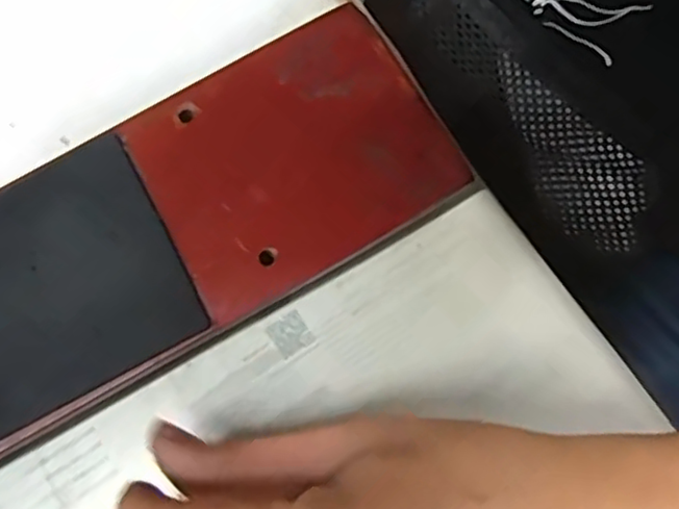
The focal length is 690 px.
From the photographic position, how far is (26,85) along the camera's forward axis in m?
0.33

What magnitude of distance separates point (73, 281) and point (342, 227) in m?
0.09

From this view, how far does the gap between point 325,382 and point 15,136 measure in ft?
0.66

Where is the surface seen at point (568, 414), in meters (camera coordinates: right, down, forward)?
(0.079, 0.056, 0.245)

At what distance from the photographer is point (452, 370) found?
0.25m

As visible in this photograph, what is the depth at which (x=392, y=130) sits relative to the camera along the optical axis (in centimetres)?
24.3

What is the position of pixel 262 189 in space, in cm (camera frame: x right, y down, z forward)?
(-2.7, -2.2, 23.8)

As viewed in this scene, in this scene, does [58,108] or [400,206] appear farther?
[58,108]

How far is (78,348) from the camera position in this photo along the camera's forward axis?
22.6 centimetres

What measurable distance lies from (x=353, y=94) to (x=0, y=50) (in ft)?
0.60

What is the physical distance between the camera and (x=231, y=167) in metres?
0.24

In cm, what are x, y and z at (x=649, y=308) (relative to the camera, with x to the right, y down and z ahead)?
(14.9, 2.6, 34.2)

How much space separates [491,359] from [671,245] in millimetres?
149

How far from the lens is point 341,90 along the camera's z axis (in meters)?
0.24

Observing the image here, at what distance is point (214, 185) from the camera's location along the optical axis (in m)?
0.24

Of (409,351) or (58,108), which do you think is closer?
(409,351)

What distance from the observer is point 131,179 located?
0.774 ft

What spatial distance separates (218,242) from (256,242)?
0.043ft

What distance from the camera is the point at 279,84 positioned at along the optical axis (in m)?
0.25

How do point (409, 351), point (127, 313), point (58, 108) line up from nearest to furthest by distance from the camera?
point (127, 313) → point (409, 351) → point (58, 108)

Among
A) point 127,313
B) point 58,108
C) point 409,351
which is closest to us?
point 127,313
